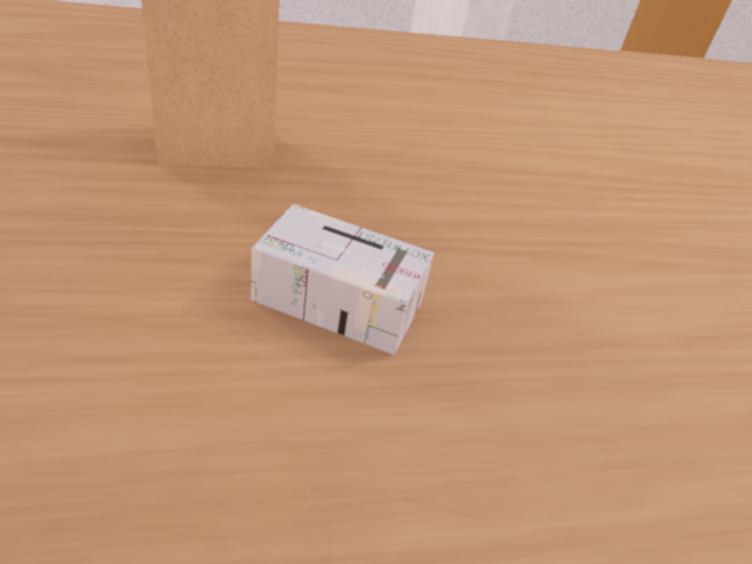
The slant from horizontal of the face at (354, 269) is 0 degrees.
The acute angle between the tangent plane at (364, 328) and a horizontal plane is 90 degrees.
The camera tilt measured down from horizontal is 40 degrees.
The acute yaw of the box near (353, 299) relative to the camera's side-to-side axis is 21 degrees.
